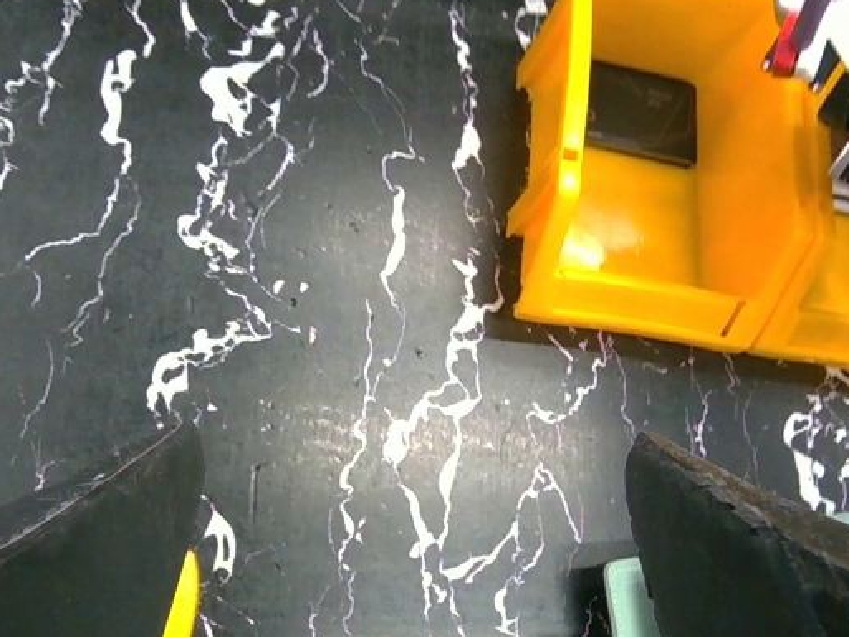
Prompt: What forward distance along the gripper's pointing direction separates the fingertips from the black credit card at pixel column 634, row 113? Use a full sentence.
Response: The approach depth from the fingertips to the black credit card at pixel column 634, row 113 is about 28 centimeters.

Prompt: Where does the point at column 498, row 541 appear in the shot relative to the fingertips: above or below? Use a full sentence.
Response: The point at column 498, row 541 appears below the fingertips in the shot.

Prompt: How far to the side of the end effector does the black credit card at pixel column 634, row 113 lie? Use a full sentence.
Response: Measured sideways from the fingers, the position of the black credit card at pixel column 634, row 113 is 12 centimeters right.

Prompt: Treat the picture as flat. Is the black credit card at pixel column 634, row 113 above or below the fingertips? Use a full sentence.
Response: In the picture, the black credit card at pixel column 634, row 113 is above the fingertips.

